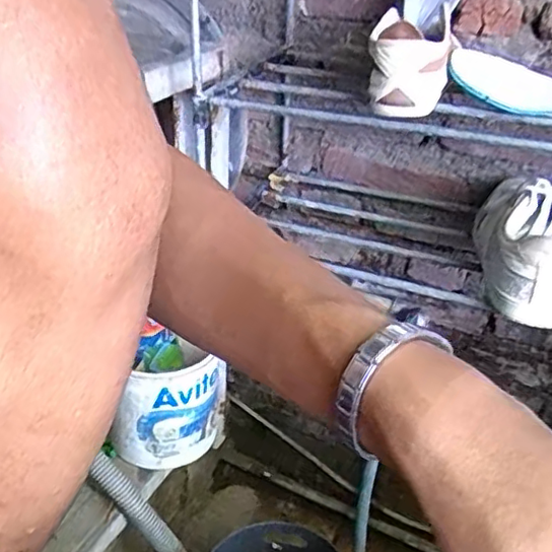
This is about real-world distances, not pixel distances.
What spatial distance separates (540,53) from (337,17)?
0.842ft

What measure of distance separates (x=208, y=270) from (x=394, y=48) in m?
0.400

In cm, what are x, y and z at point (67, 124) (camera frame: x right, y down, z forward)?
(-5.1, -3.7, 15.0)

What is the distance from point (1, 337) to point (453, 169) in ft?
2.558

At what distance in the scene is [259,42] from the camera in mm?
904

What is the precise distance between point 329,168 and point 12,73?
84.8 centimetres

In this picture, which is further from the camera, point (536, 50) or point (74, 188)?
point (536, 50)

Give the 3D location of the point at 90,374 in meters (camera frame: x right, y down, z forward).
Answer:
(-0.064, 0.034, 0.206)

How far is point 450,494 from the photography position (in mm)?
178

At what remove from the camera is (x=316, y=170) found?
3.138 ft

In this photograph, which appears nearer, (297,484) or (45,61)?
(45,61)

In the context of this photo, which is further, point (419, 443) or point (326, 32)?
point (326, 32)

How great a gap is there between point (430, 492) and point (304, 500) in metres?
1.129

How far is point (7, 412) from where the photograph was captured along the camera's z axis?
0.198 meters

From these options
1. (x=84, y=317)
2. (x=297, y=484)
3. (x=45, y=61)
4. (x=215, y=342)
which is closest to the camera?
(x=45, y=61)

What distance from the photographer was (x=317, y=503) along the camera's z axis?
4.037 ft

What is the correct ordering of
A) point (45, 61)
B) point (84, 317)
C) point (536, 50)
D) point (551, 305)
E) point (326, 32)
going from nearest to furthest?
point (45, 61), point (84, 317), point (551, 305), point (536, 50), point (326, 32)

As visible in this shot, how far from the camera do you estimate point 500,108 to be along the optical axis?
0.638m

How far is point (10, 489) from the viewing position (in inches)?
9.03

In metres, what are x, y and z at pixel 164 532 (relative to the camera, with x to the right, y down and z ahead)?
(-0.161, 0.371, 0.857)

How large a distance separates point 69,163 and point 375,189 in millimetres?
782

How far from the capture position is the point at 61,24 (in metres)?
0.150

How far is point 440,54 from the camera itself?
0.608 meters
